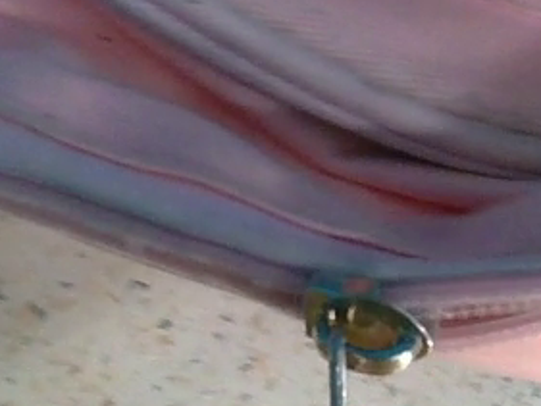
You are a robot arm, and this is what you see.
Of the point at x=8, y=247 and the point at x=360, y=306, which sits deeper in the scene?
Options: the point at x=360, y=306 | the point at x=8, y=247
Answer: the point at x=8, y=247
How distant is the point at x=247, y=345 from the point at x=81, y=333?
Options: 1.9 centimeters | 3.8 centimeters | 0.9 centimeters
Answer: 3.8 centimeters
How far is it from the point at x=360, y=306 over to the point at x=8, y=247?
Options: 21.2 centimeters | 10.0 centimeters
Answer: 10.0 centimeters
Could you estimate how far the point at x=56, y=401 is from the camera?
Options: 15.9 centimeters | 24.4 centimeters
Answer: 15.9 centimeters
